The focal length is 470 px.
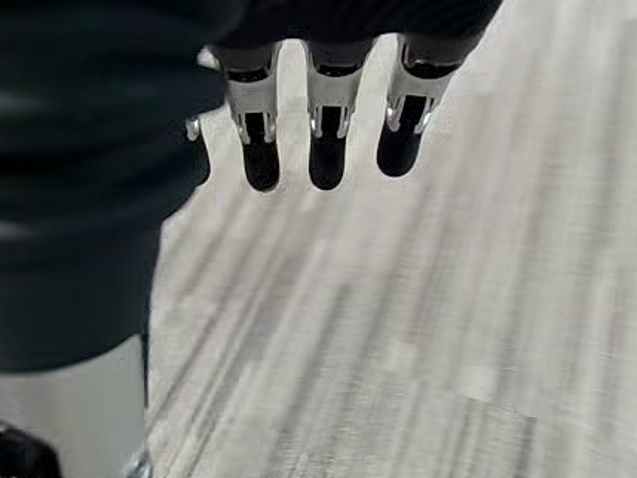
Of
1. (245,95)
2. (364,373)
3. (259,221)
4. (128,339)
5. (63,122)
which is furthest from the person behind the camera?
(259,221)

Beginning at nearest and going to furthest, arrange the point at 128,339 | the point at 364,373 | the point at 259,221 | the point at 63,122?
the point at 63,122
the point at 128,339
the point at 364,373
the point at 259,221

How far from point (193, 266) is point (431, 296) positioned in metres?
0.41

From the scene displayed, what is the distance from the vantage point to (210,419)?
640 millimetres

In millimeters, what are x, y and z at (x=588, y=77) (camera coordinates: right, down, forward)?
(449, -266, 854)

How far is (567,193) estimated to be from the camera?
72.9 cm

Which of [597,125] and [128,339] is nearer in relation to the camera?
[128,339]

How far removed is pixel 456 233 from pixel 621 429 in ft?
1.06

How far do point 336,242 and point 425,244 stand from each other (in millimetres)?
140

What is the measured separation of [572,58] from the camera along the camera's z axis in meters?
0.89

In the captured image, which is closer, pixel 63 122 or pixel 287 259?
pixel 63 122

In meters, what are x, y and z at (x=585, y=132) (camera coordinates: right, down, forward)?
(0.415, -0.162, 0.788)

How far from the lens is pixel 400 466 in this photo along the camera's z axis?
21.82 inches

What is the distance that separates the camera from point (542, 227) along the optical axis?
2.312ft

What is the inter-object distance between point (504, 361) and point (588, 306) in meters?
0.13

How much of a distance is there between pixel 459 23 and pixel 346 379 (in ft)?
1.92

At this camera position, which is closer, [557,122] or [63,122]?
[63,122]

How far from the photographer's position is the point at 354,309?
2.276ft

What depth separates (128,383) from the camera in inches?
2.95

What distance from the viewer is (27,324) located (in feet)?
0.19

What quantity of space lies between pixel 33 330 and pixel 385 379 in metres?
0.60

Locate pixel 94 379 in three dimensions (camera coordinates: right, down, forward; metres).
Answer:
(-0.035, 0.022, 0.069)

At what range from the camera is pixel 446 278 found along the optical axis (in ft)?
2.26
